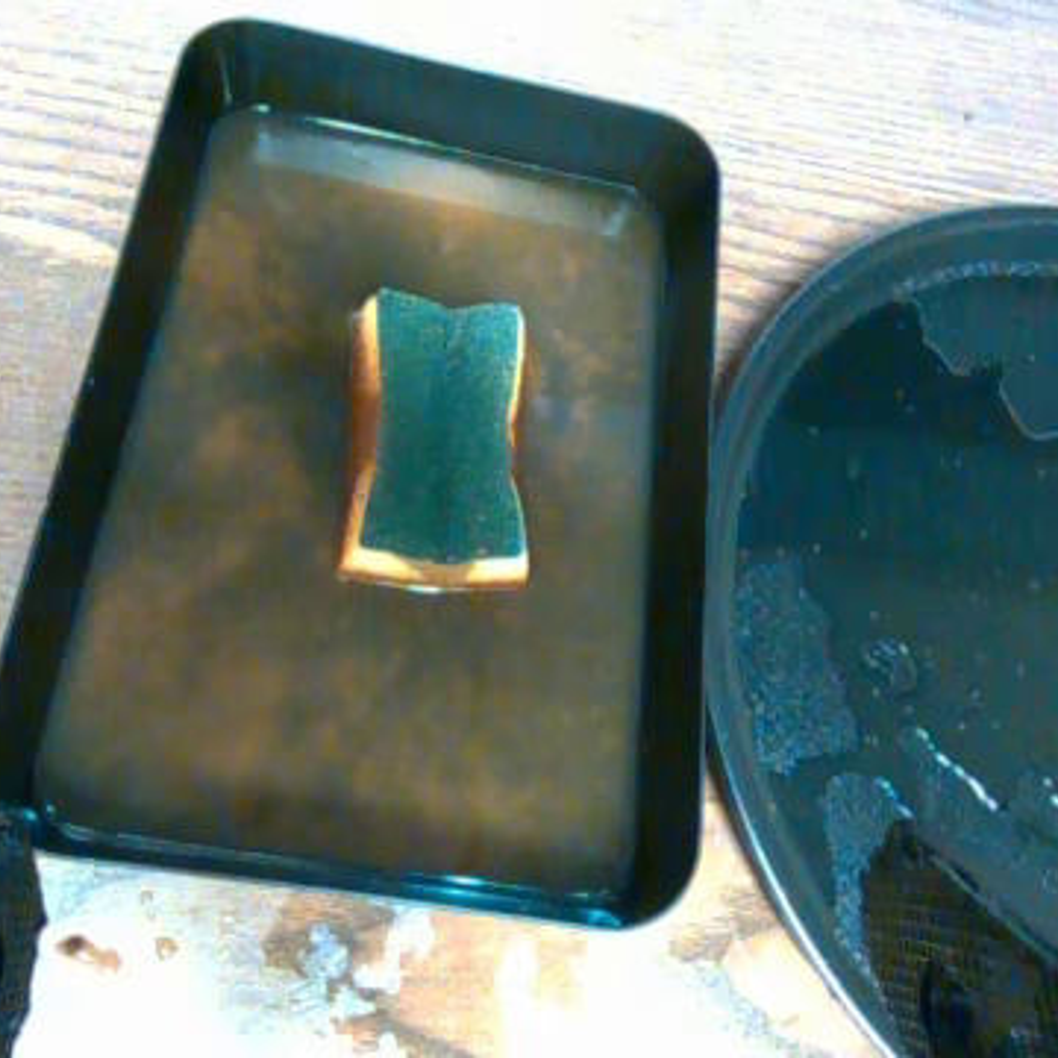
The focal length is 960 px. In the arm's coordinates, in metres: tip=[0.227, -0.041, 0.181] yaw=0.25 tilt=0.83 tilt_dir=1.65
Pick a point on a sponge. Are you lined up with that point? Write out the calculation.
Sponge: at (436, 357)
Spot straight below the gripper: (327, 880)
Offset right in the picture ≈ 0.023 m
Offset up in the picture ≈ 0.153 m
Picture right, in the arm's axes = (cos(yaw), sin(yaw)) = (cos(0.25), sin(0.25)) = (0.969, 0.247)
Picture up, in the arm's axes = (-sin(yaw), cos(yaw)) = (-0.247, 0.969)
Move = offset right × picture right + offset up × picture up = 0.023 × (0.969, 0.247) + 0.153 × (-0.247, 0.969) = (-0.016, 0.154) m
New position = tip + move = (0.227, -0.041) + (-0.016, 0.154) = (0.211, 0.113) m
Length of the move = √((-0.016)² + 0.154²) = 0.155 m
Lined up (within 0.02 m)? 0.155 ≥ 0.02, so no
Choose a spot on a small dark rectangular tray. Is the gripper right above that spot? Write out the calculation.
Small dark rectangular tray: at (404, 789)
Spot straight below the gripper: (327, 880)
Offset right in the picture ≈ 0.021 m
Offset up in the picture ≈ 0.026 m
Picture right, in the arm's axes = (cos(yaw), sin(yaw)) = (cos(0.25), sin(0.25)) = (0.969, 0.247)
Picture up, in the arm's axes = (-sin(yaw), cos(yaw)) = (-0.247, 0.969)
Move = offset right × picture right + offset up × picture up = 0.021 × (0.969, 0.247) + 0.026 × (-0.247, 0.969) = (0.014, 0.030) m
New position = tip + move = (0.227, -0.041) + (0.014, 0.030) = (0.241, -0.011) m
Length of the move = √(0.014² + 0.030²) = 0.033 m
Lined up (within 0.02 m)? 0.033 ≥ 0.02, so no
